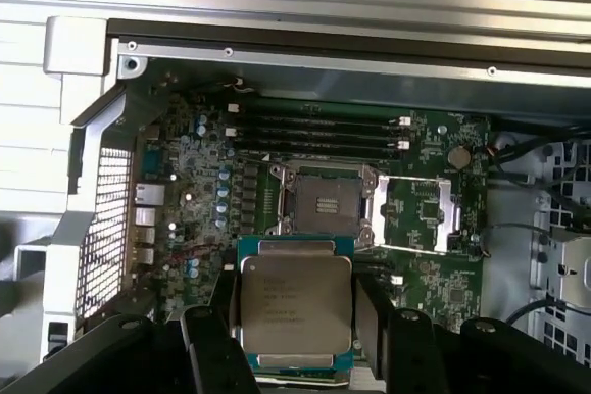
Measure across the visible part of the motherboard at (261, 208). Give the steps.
True size ≈ 30.0 cm
Edges: (138, 204), (485, 216)
Size in pixels = sqrt((485 - 138)^2 + (216 - 204)^2) = 347 px
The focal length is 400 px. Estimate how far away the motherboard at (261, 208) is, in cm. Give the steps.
Distance from the camera = focal length * true size / size in pixels = 400 * 30.0 / 347 = 34.6 cm
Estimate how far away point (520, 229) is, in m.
0.373
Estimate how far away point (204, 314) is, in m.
0.113
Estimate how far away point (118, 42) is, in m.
0.208
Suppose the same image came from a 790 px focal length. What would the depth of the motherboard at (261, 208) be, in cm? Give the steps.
Distance from the camera = focal length * true size / size in pixels = 790 * 30.0 / 347 = 68.3 cm
